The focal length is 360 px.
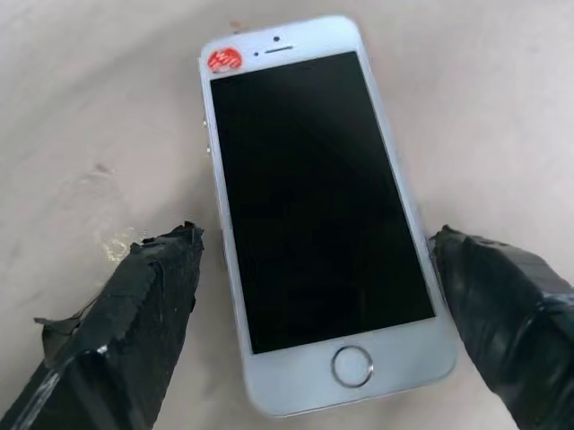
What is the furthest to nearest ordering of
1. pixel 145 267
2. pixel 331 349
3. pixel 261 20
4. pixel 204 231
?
1. pixel 261 20
2. pixel 204 231
3. pixel 331 349
4. pixel 145 267

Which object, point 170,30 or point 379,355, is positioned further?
point 170,30

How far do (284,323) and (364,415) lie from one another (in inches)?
1.20

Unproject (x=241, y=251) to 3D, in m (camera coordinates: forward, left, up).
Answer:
(0.100, 0.012, -0.010)

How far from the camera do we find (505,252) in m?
0.07

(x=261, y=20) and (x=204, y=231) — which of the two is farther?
(x=261, y=20)

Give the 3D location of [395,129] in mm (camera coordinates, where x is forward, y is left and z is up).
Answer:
(118, -38, 28)

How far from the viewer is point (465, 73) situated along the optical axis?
0.12 metres

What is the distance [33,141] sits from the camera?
128 millimetres

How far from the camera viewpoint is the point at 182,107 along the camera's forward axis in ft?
0.41

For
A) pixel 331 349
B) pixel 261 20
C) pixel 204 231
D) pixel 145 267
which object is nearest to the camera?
pixel 145 267

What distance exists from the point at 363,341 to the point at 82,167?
0.11 metres

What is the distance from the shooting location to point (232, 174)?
0.11 meters

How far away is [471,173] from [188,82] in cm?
10.2

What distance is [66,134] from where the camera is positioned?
0.13m

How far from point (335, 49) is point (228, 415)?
4.67 inches

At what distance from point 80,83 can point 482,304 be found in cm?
15.1

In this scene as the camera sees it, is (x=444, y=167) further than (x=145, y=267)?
Yes

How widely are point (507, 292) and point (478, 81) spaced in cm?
8.7

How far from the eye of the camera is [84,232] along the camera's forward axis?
11.5 centimetres

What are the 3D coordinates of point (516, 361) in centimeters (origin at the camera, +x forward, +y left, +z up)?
(6.4, -4.3, -2.7)

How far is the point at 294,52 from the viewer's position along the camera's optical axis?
0.399 ft

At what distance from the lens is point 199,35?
135 millimetres
